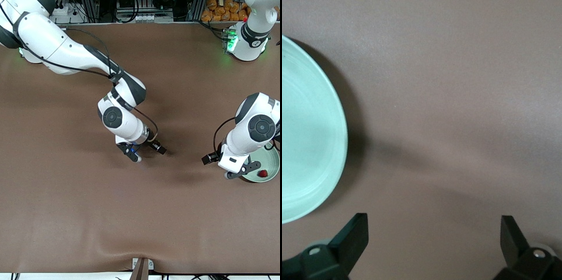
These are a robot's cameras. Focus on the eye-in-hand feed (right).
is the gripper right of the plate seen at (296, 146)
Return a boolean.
True
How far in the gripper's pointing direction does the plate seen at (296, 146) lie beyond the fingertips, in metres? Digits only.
0.076
